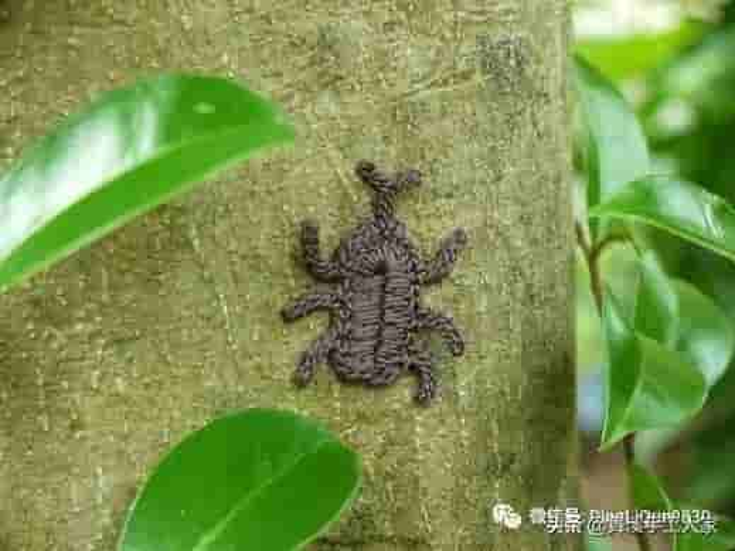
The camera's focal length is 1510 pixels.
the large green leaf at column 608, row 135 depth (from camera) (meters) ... 0.358
